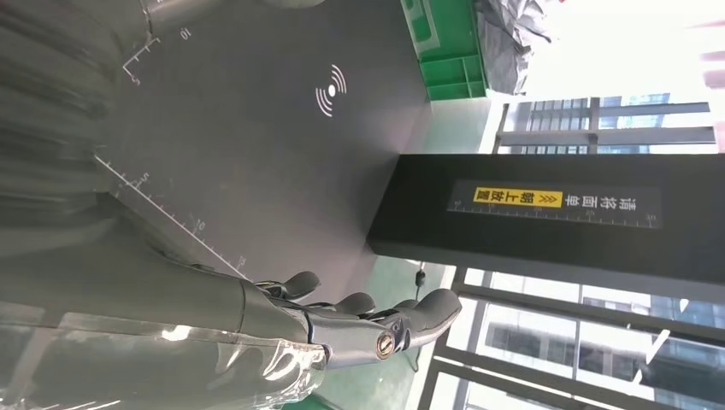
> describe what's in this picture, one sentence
A dark robotic hand reaches over a dark grey platform with white printed markings, next to a black column with a labelled strip, with a crate holding grey plastic and large windows in the background.
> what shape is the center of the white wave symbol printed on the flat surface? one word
Dot
> Report the depth value at the point @ [281, 103].
30.3 centimeters
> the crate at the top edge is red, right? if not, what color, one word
Green
